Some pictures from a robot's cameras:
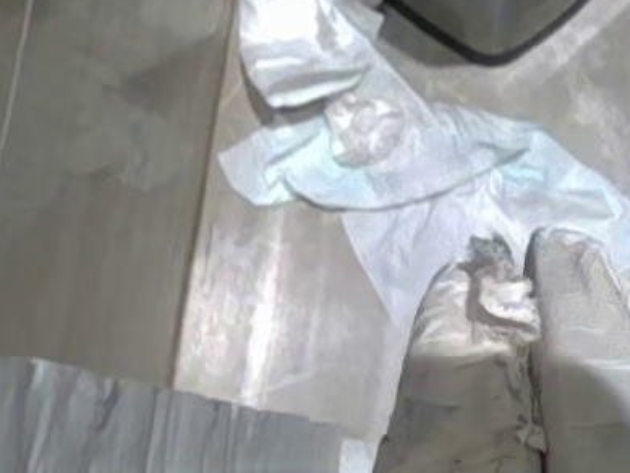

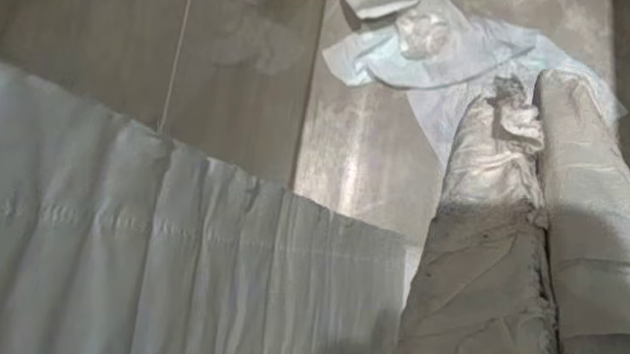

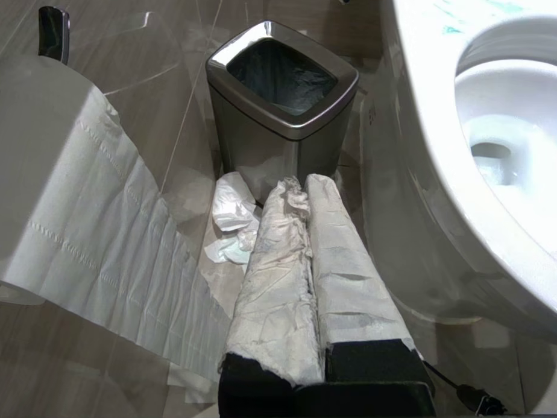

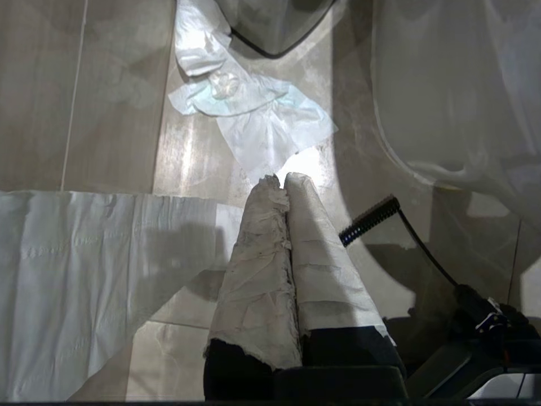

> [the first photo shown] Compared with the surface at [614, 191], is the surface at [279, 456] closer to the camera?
yes
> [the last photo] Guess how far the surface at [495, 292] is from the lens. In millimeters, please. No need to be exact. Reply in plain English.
Around 626 millimeters.
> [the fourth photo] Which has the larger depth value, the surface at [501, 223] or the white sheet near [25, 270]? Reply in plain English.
the surface at [501, 223]
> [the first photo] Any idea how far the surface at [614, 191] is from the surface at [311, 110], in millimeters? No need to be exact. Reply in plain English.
I'd say 197 millimeters.
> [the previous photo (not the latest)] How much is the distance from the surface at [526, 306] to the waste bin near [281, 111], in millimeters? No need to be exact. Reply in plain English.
400 millimeters or so.
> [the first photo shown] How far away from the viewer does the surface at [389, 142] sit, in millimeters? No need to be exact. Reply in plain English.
Roughly 666 millimeters from the viewpoint.
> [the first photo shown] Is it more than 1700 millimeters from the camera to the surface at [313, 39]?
no
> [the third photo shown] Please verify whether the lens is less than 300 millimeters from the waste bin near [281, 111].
no
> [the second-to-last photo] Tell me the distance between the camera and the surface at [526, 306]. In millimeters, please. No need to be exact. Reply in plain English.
I'd say 363 millimeters.
